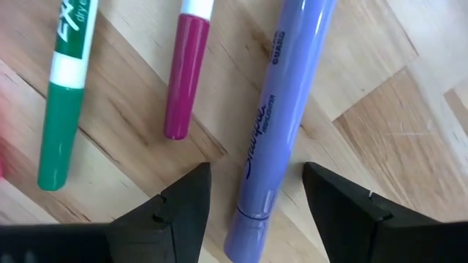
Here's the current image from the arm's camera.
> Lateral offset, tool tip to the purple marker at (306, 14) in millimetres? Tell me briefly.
Should be 11 mm to the right.
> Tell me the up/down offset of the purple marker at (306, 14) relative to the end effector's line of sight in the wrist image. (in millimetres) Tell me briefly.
Nudge it 64 mm up.
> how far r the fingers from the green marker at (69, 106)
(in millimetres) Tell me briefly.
81 mm from the fingertips.
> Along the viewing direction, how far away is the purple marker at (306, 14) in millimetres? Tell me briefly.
74 mm, roughly.
